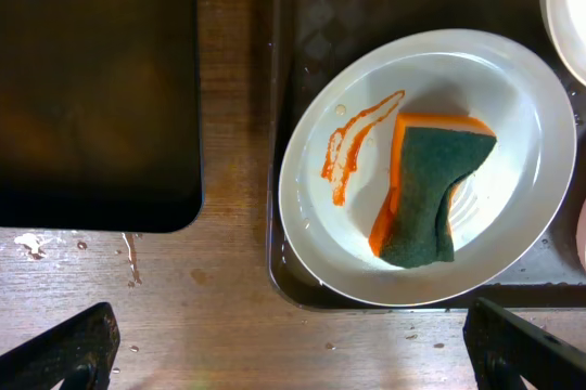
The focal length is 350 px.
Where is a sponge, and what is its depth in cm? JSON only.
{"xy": [443, 144], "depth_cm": 20.2}
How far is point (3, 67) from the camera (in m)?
0.20
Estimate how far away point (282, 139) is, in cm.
22.3
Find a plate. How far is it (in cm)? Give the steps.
Pixel: (465, 72)
Endpoints: (299, 257), (556, 77)
Span in the image = √((556 - 299)² + (257 - 77)²) = 314 px
Real span ≈ 19.0 cm
Depth = focal length · real span / span in the image = 350 · 19.0 / 314 = 21.2 cm
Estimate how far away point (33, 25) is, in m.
0.19
